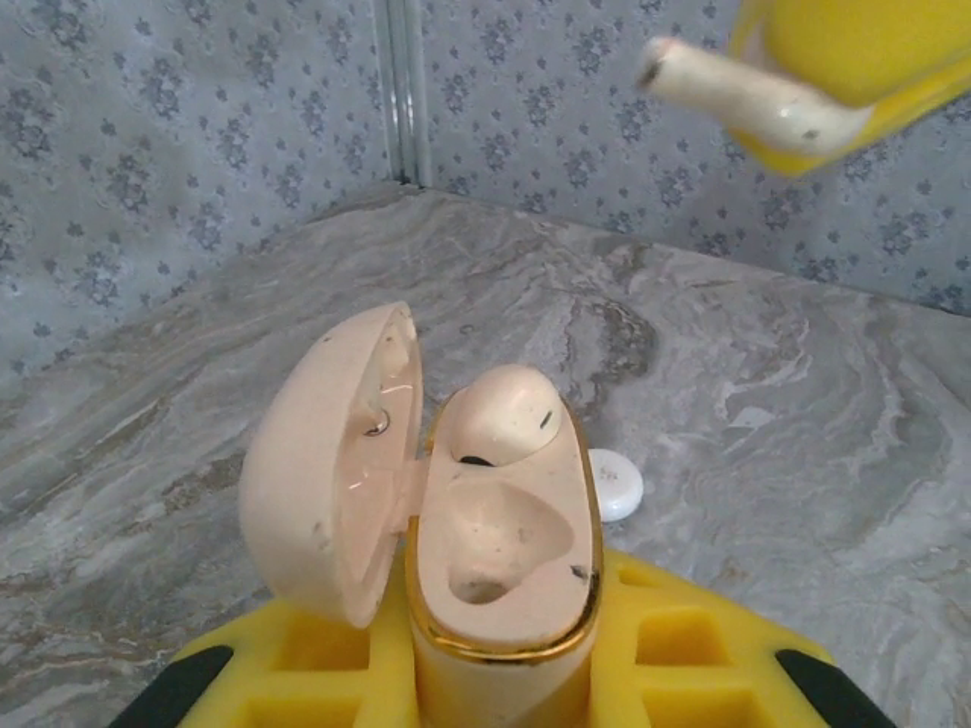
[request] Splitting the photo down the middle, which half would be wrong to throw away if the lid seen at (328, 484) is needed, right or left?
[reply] left
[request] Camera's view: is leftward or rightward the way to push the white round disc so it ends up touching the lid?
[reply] leftward
